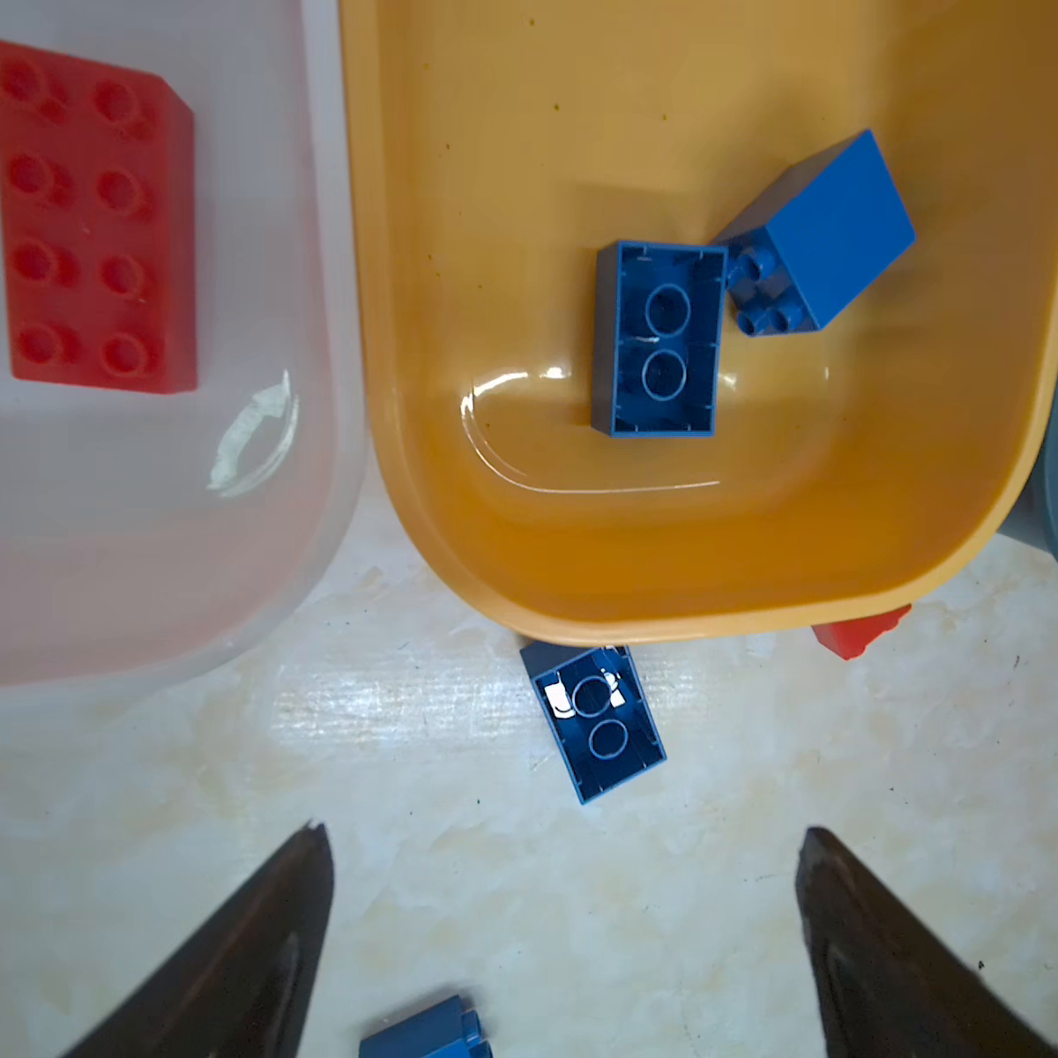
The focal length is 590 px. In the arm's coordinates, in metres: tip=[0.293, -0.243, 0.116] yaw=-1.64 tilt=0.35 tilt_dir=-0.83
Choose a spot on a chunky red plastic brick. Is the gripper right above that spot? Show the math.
Chunky red plastic brick: pixel (91, 122)
Where the gripper would land: (479, 612)
Error right in the image ≈ -0.081 m
Error up in the image ≈ 0.120 m
Image right, in the arm's axes = (cos(yaw), sin(yaw)) = (cos(-1.64), sin(-1.64)) = (-0.069, -0.998)
Image up, in the arm's axes = (-sin(yaw), cos(yaw)) = (0.998, -0.069)
Move = error right × image right + error up × image up = -0.081 × (-0.069, -0.998) + 0.120 × (0.998, -0.069) = (0.125, 0.073) m
Target = tip + move = (0.293, -0.243) + (0.125, 0.073) = (0.418, -0.170) m
Length of the move = √(0.125² + 0.073²) = 0.145 m
Lined up (within 0.02 m)? 0.145 ≥ 0.02, so no
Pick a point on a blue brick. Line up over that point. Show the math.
Blue brick: pixel (825, 229)
Where the gripper would land: (479, 612)
Error right in the image ≈ 0.091 m
Error up in the image ≈ 0.106 m
Image right, in the arm's axes = (cos(yaw), sin(yaw)) = (cos(-1.64), sin(-1.64)) = (-0.069, -0.998)
Image up, in the arm's axes = (-sin(yaw), cos(yaw)) = (0.998, -0.069)
Move = error right × image right + error up × image up = 0.091 × (-0.069, -0.998) + 0.106 × (0.998, -0.069) = (0.100, -0.098) m
Target = tip + move = (0.293, -0.243) + (0.100, -0.098) = (0.393, -0.341) m
Length of the move = √(0.100² + (-0.098)²) = 0.140 m
Lined up to begin with (within 0.02 m)? 0.140 ≥ 0.02, so no
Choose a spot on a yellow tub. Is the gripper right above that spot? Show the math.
Yellow tub: pixel (555, 126)
Where the gripper would land: (479, 612)
Error right in the image ≈ 0.025 m
Error up in the image ≈ 0.134 m
Image right, in the arm's axes = (cos(yaw), sin(yaw)) = (cos(-1.64), sin(-1.64)) = (-0.069, -0.998)
Image up, in the arm's axes = (-sin(yaw), cos(yaw)) = (0.998, -0.069)
Move = error right × image right + error up × image up = 0.025 × (-0.069, -0.998) + 0.134 × (0.998, -0.069) = (0.132, -0.034) m
Target = tip + move = (0.293, -0.243) + (0.132, -0.034) = (0.425, -0.277) m
Length of the move = √(0.132² + (-0.034)²) = 0.136 m
Lined up (within 0.02 m)? 0.136 ≥ 0.02, so no
